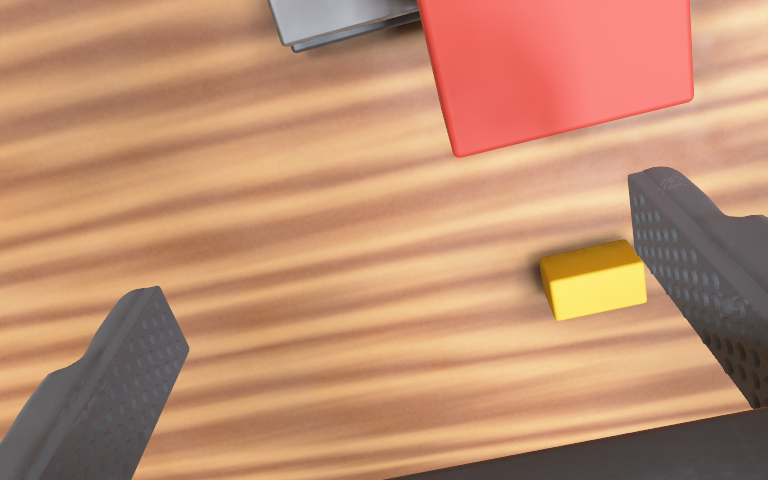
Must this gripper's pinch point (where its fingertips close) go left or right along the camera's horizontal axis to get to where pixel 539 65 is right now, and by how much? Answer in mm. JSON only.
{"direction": "right", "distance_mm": 41}

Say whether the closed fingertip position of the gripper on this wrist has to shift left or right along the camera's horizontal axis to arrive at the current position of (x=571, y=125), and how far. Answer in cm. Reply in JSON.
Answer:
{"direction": "right", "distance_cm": 5.2}

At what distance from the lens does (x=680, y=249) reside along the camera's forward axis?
117 millimetres

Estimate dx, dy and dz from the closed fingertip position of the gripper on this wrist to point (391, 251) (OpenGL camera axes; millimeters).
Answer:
(2, 1, -176)

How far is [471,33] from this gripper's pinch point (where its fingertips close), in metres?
0.07

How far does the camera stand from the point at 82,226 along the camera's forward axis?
1.062 feet

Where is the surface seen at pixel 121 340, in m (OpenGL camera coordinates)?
(-0.055, -0.021, -0.134)

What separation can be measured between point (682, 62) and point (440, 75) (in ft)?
0.22

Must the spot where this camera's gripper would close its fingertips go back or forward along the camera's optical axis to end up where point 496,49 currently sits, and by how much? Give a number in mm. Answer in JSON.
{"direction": "forward", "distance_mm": 23}

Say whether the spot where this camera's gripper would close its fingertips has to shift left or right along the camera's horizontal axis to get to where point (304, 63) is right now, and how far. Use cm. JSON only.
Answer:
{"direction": "left", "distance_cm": 3.8}

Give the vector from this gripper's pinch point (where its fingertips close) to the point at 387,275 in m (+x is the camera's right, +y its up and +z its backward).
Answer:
(0.000, -0.012, -0.183)

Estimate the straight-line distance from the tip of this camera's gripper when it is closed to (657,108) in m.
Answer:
0.09

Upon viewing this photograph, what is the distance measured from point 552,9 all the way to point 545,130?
0.03m

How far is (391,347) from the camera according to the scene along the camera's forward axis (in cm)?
35.6

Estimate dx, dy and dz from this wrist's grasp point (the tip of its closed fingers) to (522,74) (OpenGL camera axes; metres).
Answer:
(0.036, 0.053, -0.026)

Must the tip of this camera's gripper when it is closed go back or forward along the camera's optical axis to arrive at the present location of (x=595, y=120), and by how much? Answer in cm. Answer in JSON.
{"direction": "forward", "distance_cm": 3.2}

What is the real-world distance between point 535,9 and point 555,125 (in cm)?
3.3

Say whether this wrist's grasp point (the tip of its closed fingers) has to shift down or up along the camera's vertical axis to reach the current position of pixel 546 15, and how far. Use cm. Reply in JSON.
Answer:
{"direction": "up", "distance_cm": 6.7}

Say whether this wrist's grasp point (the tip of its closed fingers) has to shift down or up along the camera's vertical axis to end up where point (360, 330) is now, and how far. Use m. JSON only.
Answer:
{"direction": "down", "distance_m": 0.043}

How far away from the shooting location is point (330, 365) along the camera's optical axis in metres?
0.36
